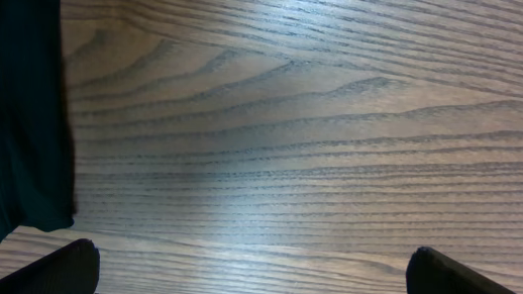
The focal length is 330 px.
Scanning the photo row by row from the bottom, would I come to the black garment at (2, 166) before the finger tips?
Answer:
No.
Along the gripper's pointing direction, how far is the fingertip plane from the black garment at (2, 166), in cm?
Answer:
About 6.1 cm.
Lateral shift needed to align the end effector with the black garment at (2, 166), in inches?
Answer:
Left by 4.7 in.
